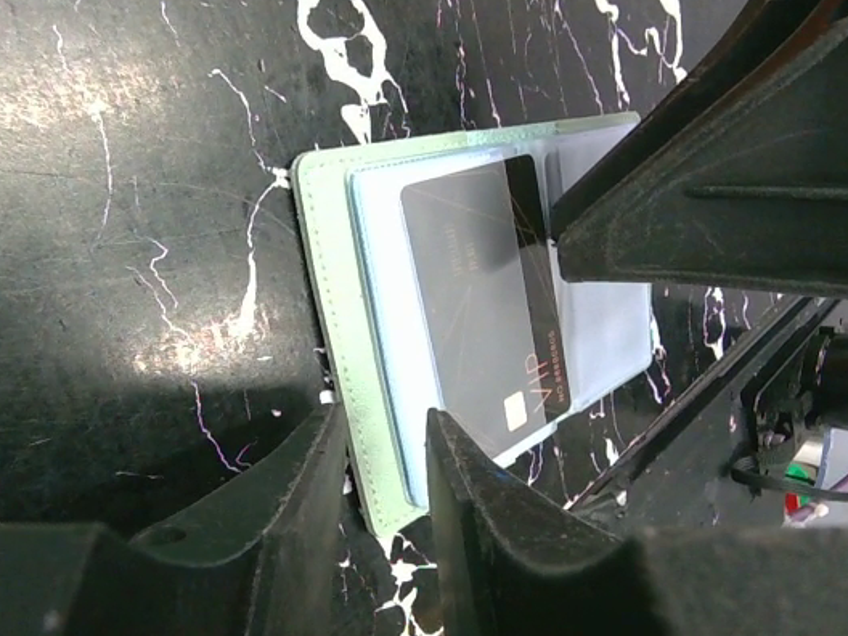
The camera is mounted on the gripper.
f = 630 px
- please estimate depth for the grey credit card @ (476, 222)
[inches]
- 7.1 inches.
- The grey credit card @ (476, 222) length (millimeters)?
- 85 millimeters.
